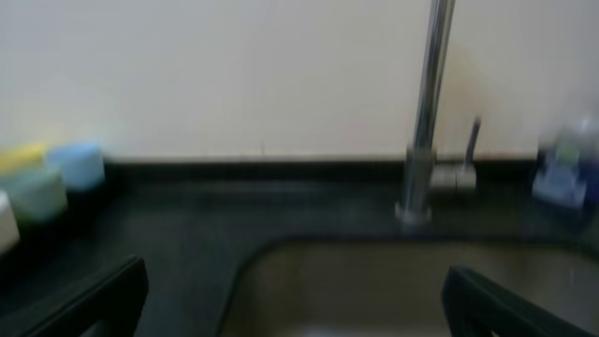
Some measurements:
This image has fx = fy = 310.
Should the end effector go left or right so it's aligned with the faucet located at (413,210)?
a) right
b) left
a
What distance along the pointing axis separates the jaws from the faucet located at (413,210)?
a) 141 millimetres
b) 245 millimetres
b
